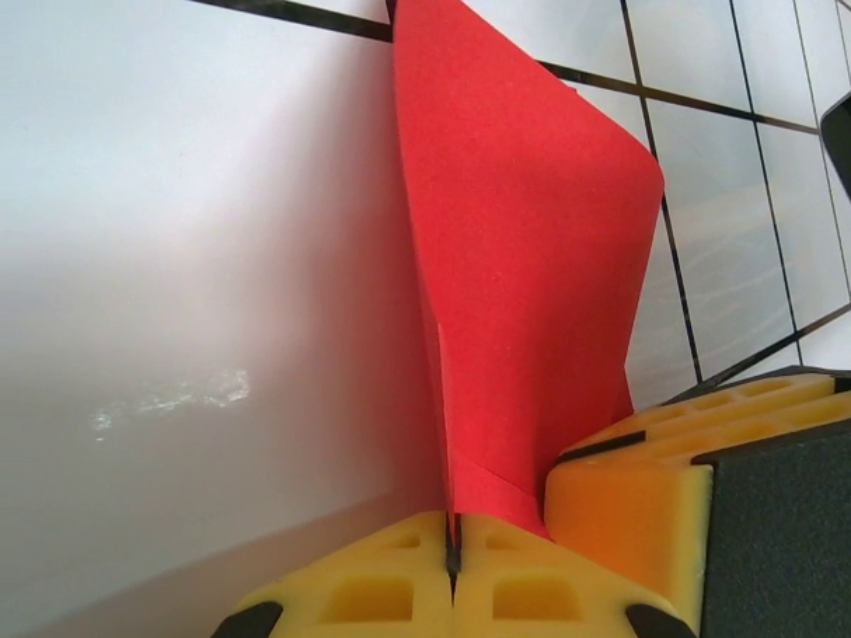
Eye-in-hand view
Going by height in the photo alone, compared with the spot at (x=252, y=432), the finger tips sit lower.
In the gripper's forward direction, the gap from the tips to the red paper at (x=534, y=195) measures 6.3cm.
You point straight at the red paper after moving 1.9cm right and 4.5cm up.
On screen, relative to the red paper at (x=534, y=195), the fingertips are lower.
